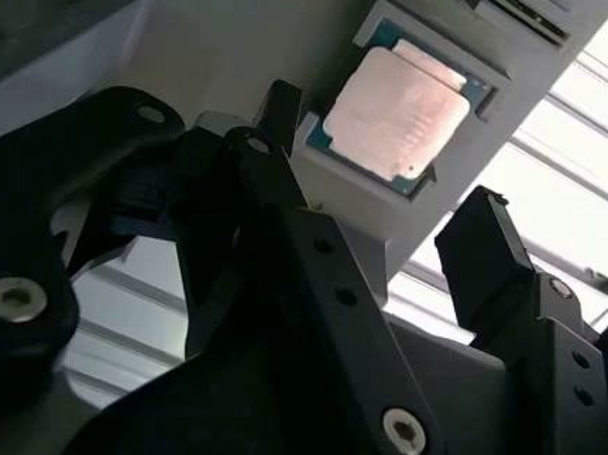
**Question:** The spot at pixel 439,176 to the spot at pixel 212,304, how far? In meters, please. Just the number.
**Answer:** 0.146

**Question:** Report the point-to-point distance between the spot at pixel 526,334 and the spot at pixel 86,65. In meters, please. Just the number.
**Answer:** 0.145

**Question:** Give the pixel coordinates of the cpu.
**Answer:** 395,113

